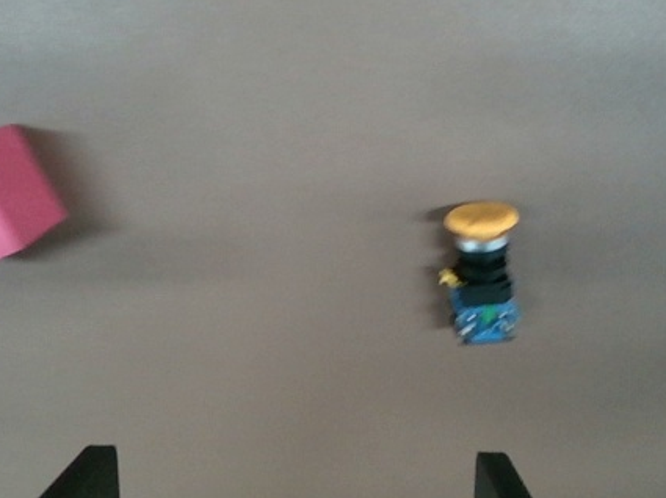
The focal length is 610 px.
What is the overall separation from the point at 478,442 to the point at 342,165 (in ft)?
0.71

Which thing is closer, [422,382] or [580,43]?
[580,43]

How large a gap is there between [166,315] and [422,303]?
0.16 meters

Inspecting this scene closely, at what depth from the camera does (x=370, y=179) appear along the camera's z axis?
0.35 metres

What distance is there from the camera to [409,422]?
1.350 ft

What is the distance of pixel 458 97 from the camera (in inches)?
13.35

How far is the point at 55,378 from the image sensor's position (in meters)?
0.40

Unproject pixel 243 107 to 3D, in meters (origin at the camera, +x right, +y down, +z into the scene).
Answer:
(-0.050, -0.079, 0.339)

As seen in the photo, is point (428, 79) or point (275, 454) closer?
point (428, 79)

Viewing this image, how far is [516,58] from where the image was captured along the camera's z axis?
33.2cm

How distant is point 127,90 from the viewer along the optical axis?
1.097ft

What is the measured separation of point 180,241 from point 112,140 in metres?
0.07

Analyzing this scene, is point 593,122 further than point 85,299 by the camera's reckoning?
No

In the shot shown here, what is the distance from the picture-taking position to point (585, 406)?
0.41 meters

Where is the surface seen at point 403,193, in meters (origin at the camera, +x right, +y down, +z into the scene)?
(0.041, -0.033, 0.358)

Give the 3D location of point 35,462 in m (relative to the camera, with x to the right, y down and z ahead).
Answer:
(-0.207, 0.148, 0.418)

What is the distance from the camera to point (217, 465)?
0.42 metres

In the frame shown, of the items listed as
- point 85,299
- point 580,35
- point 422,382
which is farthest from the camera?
point 422,382

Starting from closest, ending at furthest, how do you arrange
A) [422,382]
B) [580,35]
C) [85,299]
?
[580,35], [85,299], [422,382]

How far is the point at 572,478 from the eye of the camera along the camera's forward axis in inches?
16.92

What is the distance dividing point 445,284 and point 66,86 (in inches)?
9.72

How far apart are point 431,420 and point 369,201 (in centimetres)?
16.1

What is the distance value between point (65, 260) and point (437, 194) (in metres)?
0.23
